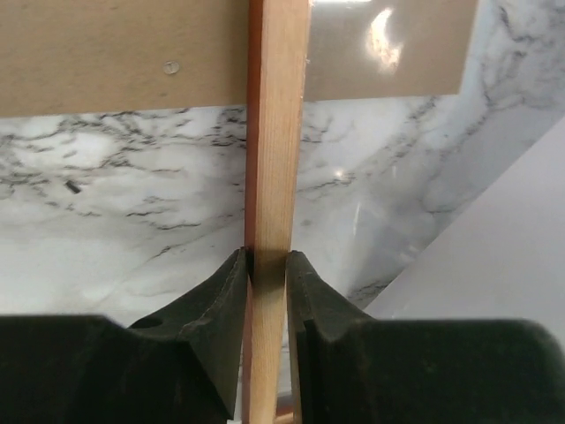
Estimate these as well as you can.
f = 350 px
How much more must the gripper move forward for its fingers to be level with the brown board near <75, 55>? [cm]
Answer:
about 2.9 cm
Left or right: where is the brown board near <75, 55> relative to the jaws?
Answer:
left
